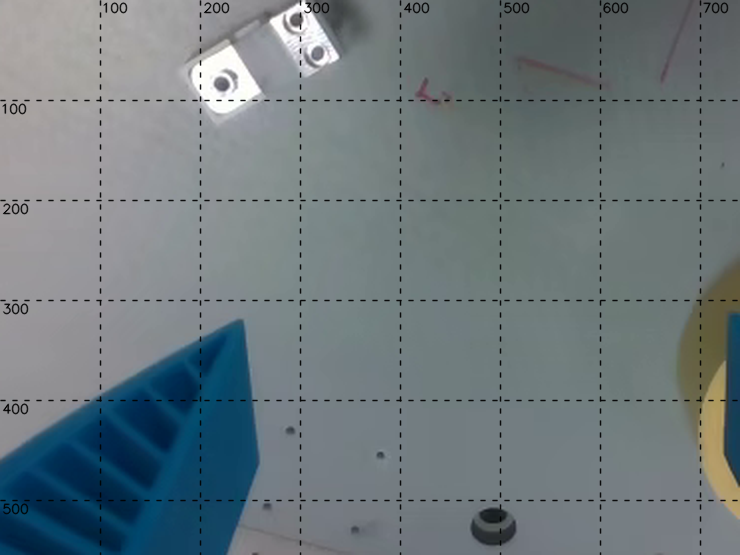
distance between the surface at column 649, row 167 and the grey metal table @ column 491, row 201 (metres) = 0.057
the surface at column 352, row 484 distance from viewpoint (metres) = 0.480
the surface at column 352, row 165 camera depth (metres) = 0.423
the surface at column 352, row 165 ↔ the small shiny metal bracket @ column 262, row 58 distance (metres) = 0.055
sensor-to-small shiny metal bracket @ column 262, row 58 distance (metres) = 0.387
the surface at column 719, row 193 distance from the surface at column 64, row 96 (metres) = 0.229
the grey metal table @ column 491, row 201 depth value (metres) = 0.424
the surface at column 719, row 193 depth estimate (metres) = 0.416
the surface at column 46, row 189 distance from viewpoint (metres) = 0.436
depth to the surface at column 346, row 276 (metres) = 0.442
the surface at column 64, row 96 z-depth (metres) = 0.421
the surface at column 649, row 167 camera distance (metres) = 0.414
